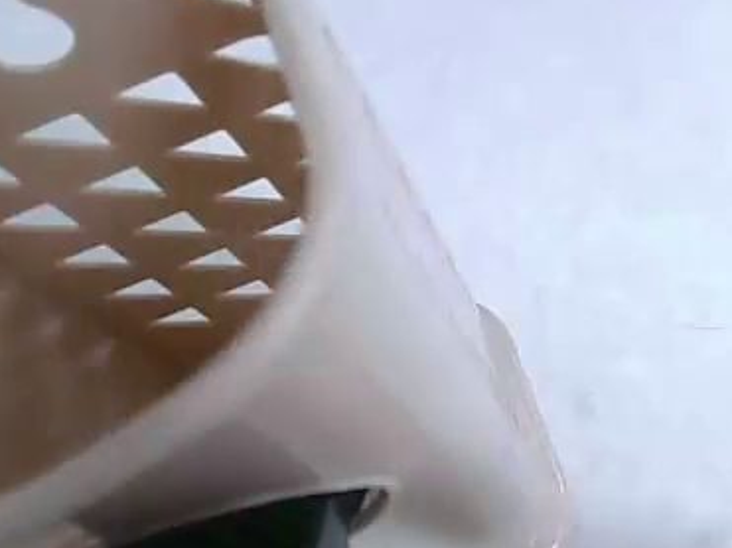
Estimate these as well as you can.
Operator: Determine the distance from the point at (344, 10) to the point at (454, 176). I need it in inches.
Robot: 3.2 in.
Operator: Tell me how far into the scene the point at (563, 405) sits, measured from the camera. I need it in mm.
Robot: 256 mm.
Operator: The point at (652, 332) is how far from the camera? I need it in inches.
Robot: 10.3 in.
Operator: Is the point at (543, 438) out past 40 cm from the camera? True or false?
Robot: False.
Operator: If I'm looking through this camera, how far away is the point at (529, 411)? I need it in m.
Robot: 0.250 m.
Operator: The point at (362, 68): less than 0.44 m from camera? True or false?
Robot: True.
